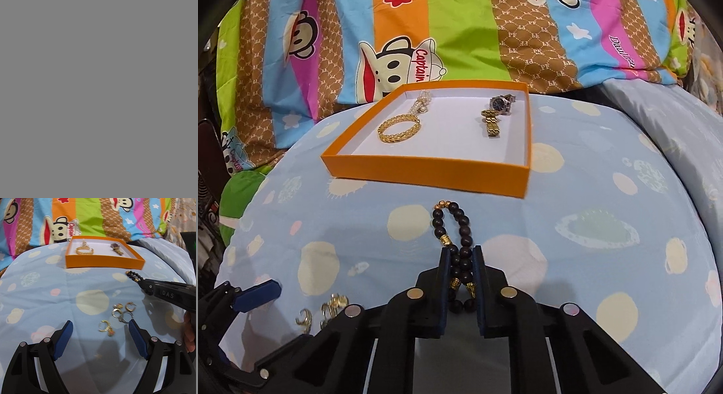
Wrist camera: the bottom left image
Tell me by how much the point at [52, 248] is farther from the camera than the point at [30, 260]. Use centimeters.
about 5.4cm
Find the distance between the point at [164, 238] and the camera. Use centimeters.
about 76.0cm
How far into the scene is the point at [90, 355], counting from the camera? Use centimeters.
about 9.9cm
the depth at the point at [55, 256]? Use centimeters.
about 23.8cm
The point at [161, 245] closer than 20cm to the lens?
no
